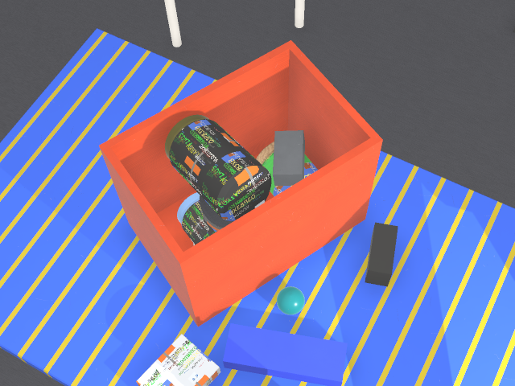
Could you estimate how far the ball at (x=290, y=300) is from the camera? A rough figure will do. Tell me briefly. I'd estimate 1037mm.
Could you estimate how far the block at (x=285, y=355) is from the camera? A rough figure will do. Tell me briefly. I'd estimate 1006mm.
Could you estimate how far the spot at pixel (x=318, y=354) is from the camera? A rough figure will do. Tell me briefly. I'd estimate 1006mm.
Could you estimate how far the jar at (x=217, y=166) is from the camera? A rough figure will do. Tell me briefly. I'd estimate 919mm.
Could you estimate how far the spot at pixel (x=332, y=77) is from the camera? A rough figure will do. Tell me briefly. I'd estimate 2207mm.
